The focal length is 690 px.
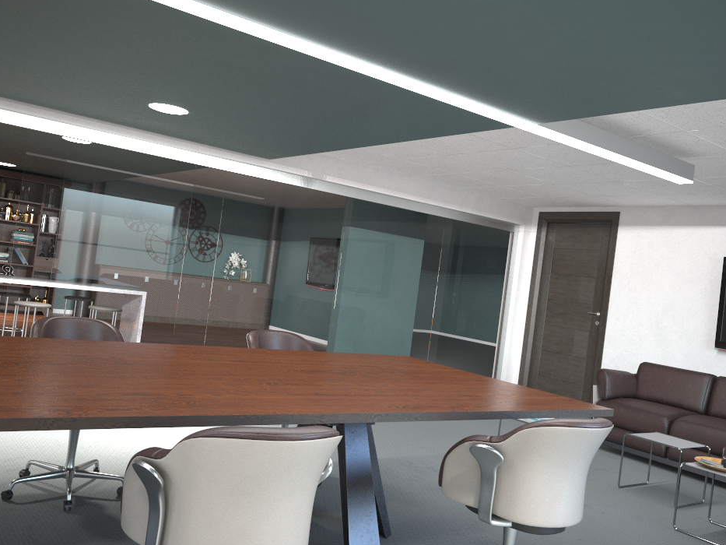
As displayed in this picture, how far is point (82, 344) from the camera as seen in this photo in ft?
9.25

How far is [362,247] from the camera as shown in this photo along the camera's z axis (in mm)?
6699

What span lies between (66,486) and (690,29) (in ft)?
9.60

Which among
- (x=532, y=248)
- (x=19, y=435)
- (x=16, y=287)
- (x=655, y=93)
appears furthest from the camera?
(x=532, y=248)

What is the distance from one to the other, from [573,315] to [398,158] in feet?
9.45

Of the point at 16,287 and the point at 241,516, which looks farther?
the point at 16,287

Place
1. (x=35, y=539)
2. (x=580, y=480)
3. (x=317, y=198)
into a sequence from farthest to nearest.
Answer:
(x=317, y=198), (x=35, y=539), (x=580, y=480)

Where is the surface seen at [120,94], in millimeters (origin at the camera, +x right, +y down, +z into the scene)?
(-1459, -1069, 4125)

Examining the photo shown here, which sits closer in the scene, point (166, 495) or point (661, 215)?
point (166, 495)

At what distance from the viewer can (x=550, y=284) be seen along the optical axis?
777 centimetres

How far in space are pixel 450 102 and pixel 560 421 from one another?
1.73 meters

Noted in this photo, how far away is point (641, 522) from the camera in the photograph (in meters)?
3.78

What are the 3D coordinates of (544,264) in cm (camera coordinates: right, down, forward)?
(206, -9, 786)

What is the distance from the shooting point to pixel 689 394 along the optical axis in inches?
217

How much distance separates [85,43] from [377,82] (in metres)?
1.36

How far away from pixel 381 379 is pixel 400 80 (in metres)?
1.32

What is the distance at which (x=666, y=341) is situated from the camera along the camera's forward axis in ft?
21.5

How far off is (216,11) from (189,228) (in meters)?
3.31

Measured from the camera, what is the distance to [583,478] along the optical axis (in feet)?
7.61

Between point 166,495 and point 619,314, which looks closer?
point 166,495

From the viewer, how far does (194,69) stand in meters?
3.37

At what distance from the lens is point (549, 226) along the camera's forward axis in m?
7.86

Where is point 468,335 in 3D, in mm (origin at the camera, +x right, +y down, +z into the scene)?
(1160, 700, 7639)
